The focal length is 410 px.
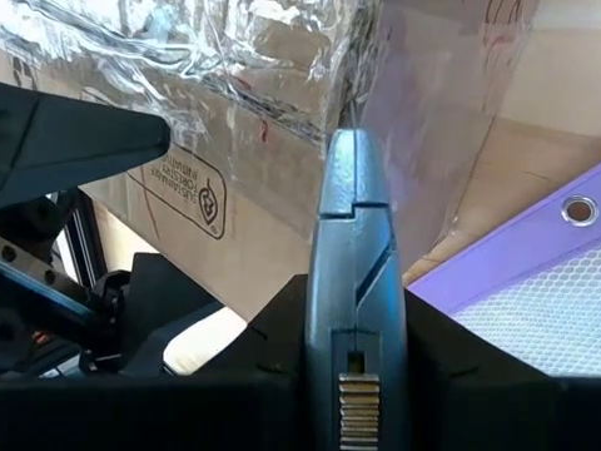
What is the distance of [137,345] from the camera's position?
0.18m

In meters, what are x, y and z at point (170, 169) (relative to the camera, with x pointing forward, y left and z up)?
(0.141, 0.045, 0.019)

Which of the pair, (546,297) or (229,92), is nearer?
(229,92)

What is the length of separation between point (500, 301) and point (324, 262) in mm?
174

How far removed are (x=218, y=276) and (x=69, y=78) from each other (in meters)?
0.10

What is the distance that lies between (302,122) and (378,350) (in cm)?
6.1

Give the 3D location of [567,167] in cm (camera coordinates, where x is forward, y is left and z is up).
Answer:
(16.7, -11.2, 2.4)

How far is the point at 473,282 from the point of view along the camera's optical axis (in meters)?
0.21

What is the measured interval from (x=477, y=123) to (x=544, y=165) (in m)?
0.04

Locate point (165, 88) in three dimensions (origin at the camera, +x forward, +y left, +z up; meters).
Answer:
(0.125, 0.041, 0.042)

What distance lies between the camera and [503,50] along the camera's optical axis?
15.5 cm

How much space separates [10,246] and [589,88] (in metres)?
0.23

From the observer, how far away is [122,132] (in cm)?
11.1

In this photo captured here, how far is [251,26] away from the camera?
0.10 m

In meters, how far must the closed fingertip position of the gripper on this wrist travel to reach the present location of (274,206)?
0.03

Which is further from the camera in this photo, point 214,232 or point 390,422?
point 214,232

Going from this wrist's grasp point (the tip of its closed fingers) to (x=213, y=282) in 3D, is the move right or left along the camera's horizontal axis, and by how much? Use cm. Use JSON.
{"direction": "left", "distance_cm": 4.6}

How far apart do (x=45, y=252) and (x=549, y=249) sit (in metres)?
0.23

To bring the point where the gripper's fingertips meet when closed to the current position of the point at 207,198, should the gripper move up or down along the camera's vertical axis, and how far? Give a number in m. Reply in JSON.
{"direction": "up", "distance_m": 0.027}

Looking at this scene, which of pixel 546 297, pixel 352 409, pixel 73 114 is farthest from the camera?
pixel 546 297

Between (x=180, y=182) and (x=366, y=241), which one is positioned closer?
(x=366, y=241)

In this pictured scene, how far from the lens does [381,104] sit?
106 mm

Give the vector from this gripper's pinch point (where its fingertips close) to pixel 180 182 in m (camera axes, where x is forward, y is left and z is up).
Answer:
(0.031, 0.053, 0.033)

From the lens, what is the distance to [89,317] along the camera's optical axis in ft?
0.60

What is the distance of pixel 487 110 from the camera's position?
170 millimetres

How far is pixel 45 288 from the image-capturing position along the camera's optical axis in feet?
0.53

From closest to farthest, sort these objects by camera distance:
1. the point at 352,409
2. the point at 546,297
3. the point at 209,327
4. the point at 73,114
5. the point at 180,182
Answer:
1. the point at 352,409
2. the point at 73,114
3. the point at 180,182
4. the point at 546,297
5. the point at 209,327
